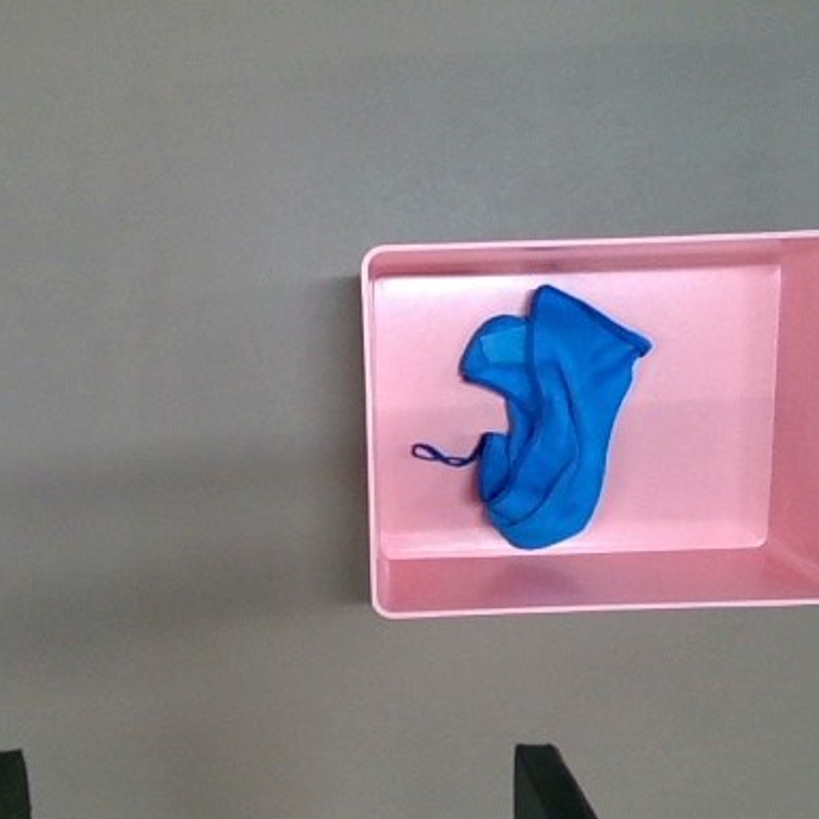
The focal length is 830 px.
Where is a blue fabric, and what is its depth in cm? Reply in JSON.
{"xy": [560, 362], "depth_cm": 59.2}
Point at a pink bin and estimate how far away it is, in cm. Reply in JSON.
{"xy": [734, 481], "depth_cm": 62.9}
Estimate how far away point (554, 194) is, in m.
0.60
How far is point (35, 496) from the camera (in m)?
0.65
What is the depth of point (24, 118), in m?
0.60
